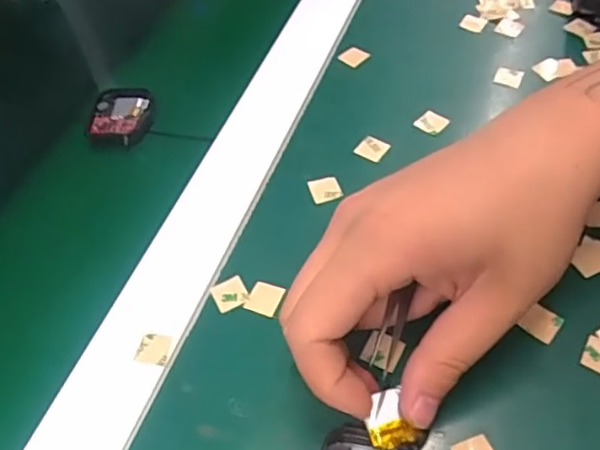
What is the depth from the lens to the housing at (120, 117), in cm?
36.5
